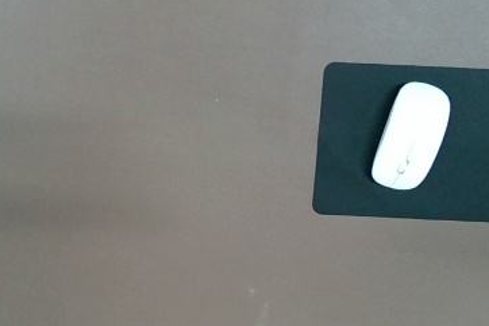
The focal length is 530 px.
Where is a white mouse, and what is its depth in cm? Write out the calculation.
Pixel: (414, 131)
Edge pixels: (395, 188), (429, 85)
Size in pixels = sqrt((429 - 395)**2 + (188 - 85)**2) = 108 px
Physical size ~ 10.9 cm
Distance = focal length * physical size / size in pixels = 530 * 10.9 / 108 = 53.5 cm
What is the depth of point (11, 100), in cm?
55.6
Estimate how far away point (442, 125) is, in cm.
52.3
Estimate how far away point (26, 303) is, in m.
0.604
